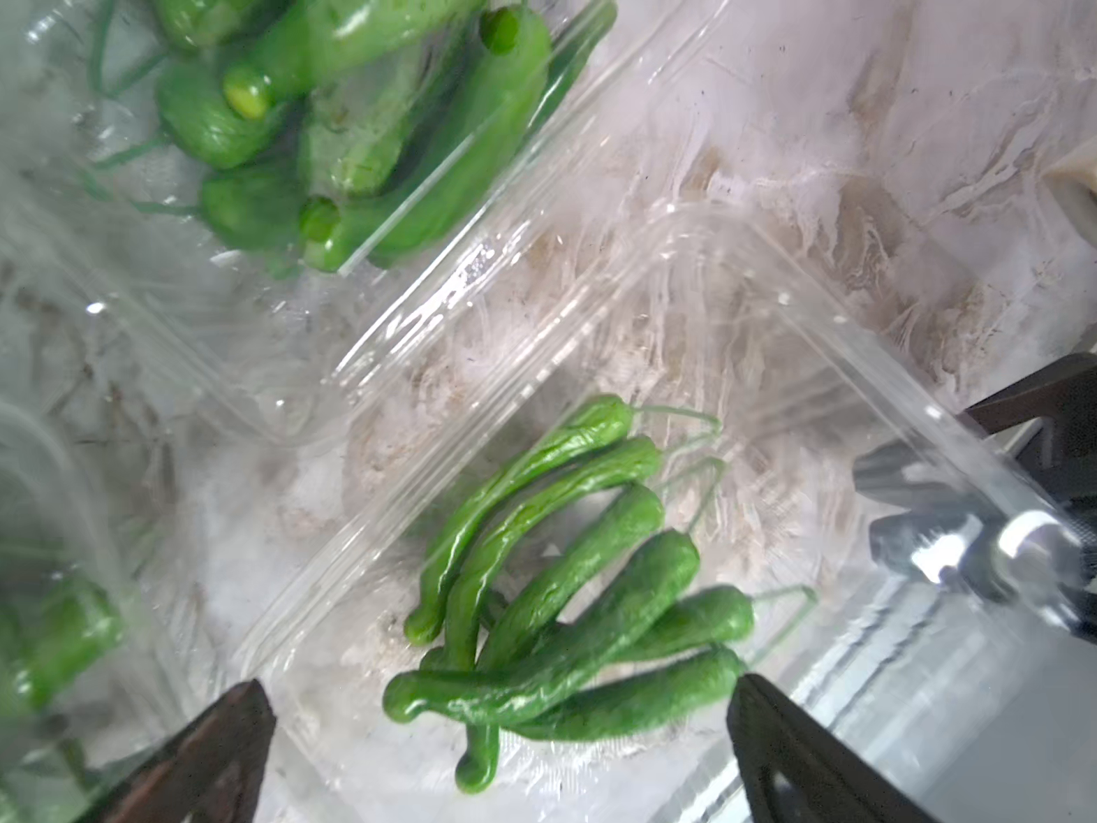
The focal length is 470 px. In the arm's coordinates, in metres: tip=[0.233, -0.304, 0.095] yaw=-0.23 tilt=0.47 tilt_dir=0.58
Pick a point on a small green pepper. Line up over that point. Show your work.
Small green pepper: pixel (595, 426)
Spot straight below the gripper: (437, 568)
Gap right in the picture ≈ 0.053 m
Gap up in the picture ≈ 0.043 m
Picture right, in the arm's axes = (cos(yaw), sin(yaw)) = (cos(-0.23), sin(-0.23)) = (0.974, -0.228)
Picture up, in the arm's axes = (-sin(yaw), cos(yaw)) = (0.228, 0.974)
Move = gap right · picture right + gap up · picture up = 0.053 · (0.974, -0.228) + 0.043 · (0.228, 0.974) = (0.061, 0.030) m
New position = tip + move = (0.233, -0.304) + (0.061, 0.030) = (0.294, -0.274) m
Length of the move = √(0.061² + 0.030²) = 0.068 m
Lined up already (within 0.02 m)? 0.068 ≥ 0.02, so no
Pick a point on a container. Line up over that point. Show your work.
Container: pixel (693, 321)
Spot straight below the gripper: (437, 568)
Gap right in the picture ≈ 0.111 m
Gap up in the picture ≈ 0.078 m
Picture right, in the arm's axes = (cos(yaw), sin(yaw)) = (cos(-0.23), sin(-0.23)) = (0.974, -0.228)
Picture up, in the arm's axes = (-sin(yaw), cos(yaw)) = (0.228, 0.974)
Move = gap right · picture right + gap up · picture up = 0.111 · (0.974, -0.228) + 0.078 · (0.228, 0.974) = (0.126, 0.051) m
New position = tip + move = (0.233, -0.304) + (0.126, 0.051) = (0.359, -0.253) m
Length of the move = √(0.126² + 0.051²) = 0.136 m
Lined up already (within 0.02 m)? 0.136 ≥ 0.02, so no
